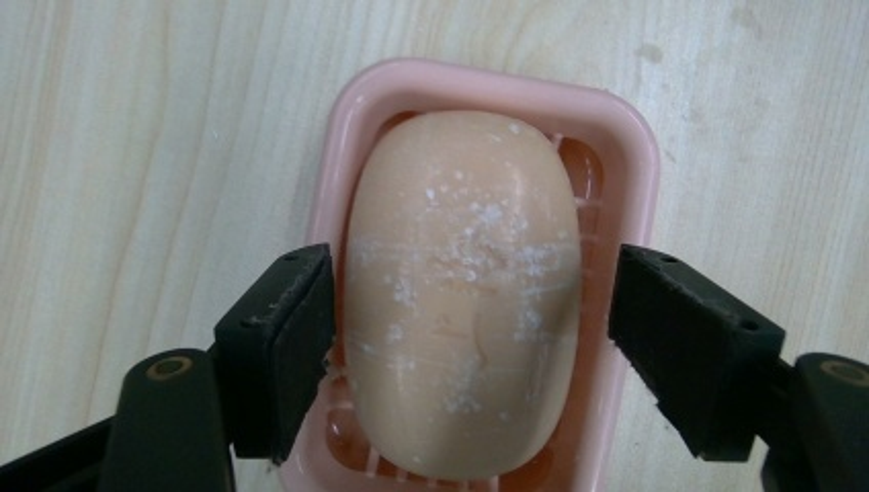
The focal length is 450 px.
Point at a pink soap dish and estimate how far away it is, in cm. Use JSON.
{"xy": [595, 128], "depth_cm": 11.7}
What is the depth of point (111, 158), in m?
0.144
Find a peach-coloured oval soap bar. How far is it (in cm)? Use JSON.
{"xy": [462, 271], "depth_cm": 8.3}
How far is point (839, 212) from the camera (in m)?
0.143
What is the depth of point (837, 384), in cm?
5.9
